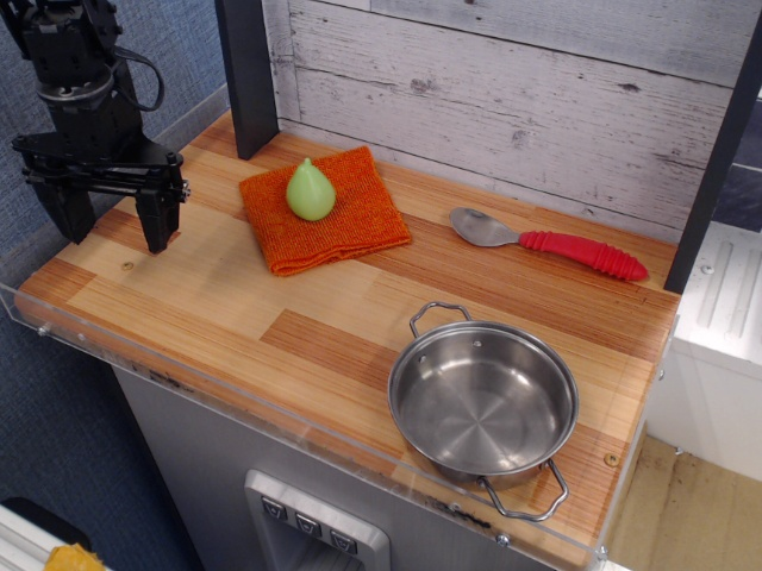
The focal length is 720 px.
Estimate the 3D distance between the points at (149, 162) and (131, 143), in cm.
2.4
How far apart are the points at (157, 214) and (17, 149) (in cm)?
8.8
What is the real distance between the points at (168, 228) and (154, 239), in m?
0.018
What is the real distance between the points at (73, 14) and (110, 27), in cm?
2.2
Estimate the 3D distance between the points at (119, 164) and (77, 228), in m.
0.071
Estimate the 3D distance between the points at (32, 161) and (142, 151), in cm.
7.1
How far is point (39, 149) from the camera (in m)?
0.417
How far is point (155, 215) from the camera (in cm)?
42.6
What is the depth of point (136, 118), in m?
0.431
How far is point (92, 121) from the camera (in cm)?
39.0
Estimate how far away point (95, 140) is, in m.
0.398
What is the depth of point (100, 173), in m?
0.431
